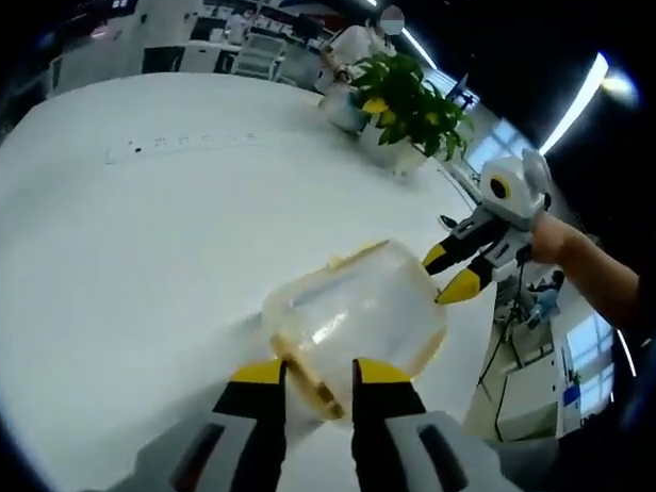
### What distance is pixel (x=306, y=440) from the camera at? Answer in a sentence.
It's about 133 mm away.

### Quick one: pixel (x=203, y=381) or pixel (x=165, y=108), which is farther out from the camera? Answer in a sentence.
My answer is pixel (x=165, y=108).

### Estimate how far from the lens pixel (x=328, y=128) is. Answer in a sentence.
The depth is 614 mm.

